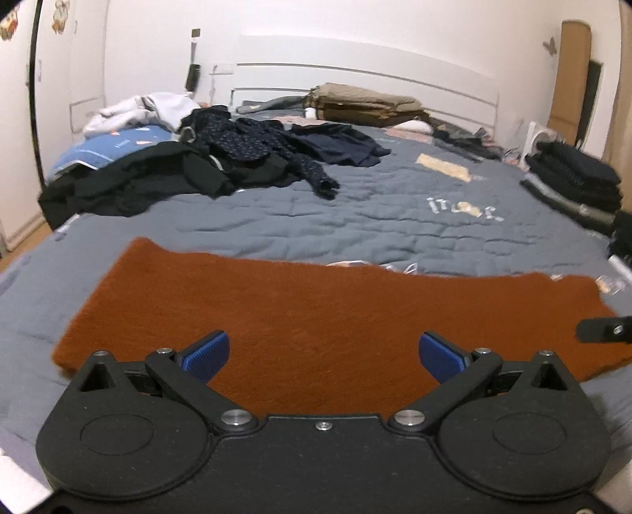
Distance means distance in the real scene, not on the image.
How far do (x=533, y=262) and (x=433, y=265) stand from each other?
234mm

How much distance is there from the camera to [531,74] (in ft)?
4.604

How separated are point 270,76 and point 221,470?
186.3cm

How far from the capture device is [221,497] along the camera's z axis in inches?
1.45

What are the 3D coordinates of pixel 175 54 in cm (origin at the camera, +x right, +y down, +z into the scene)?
(-98.3, -135.9, 141.6)

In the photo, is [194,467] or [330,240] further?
[330,240]

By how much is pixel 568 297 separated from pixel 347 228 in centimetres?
36.6

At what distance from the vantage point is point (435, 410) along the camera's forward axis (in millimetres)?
63

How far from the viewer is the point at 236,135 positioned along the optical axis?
0.577 m

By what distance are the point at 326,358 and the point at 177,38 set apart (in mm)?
2137

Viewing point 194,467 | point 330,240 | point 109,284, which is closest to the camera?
point 194,467

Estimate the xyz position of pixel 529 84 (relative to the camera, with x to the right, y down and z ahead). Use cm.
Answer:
(146.8, -126.2, 144.9)

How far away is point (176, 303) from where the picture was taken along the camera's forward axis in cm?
25.2

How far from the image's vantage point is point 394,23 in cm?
133.3

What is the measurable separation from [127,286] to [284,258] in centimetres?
18.9

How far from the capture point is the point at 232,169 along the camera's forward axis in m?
0.519

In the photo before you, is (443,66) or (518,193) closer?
(518,193)

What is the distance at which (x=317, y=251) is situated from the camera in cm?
38.3

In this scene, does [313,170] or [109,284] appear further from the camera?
[313,170]

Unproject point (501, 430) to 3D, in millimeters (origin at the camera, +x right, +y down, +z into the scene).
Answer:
(40, 38, 49)

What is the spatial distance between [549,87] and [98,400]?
8.481 feet

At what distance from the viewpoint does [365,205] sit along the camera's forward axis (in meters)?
0.527

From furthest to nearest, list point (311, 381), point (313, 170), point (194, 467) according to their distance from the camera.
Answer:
point (313, 170) > point (311, 381) > point (194, 467)
